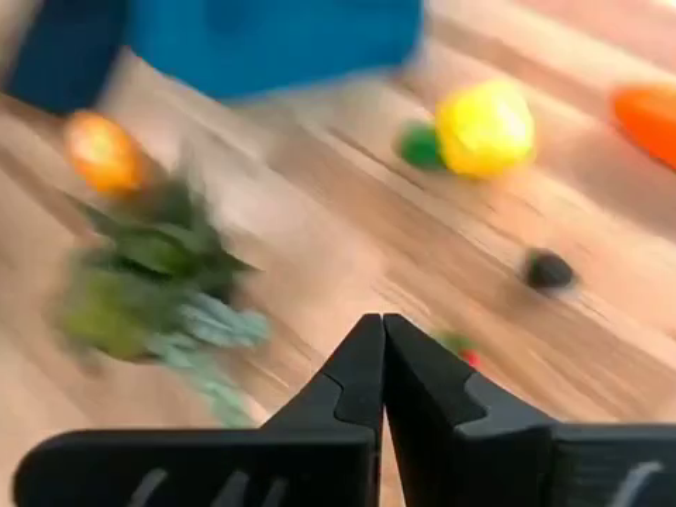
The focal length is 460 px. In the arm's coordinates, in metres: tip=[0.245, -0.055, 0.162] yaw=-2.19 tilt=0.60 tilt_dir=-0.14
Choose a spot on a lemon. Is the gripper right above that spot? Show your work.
Lemon: at (486, 126)
Spot straight below the gripper: (447, 331)
Offset right in the picture ≈ 0.027 m
Offset up in the picture ≈ 0.107 m
Picture right, in the arm's axes = (cos(yaw), sin(yaw)) = (cos(-2.19), sin(-2.19)) = (-0.580, -0.814)
Picture up, in the arm's axes = (-sin(yaw), cos(yaw)) = (0.814, -0.580)
Move = offset right · picture right + offset up · picture up = 0.027 · (-0.580, -0.814) + 0.107 · (0.814, -0.580) = (0.071, -0.084) m
New position = tip + move = (0.245, -0.055) + (0.071, -0.084) = (0.316, -0.139) m
Length of the move = √(0.071² + (-0.084)²) = 0.110 m
Lined up (within 0.02 m)? 0.110 ≥ 0.02, so no
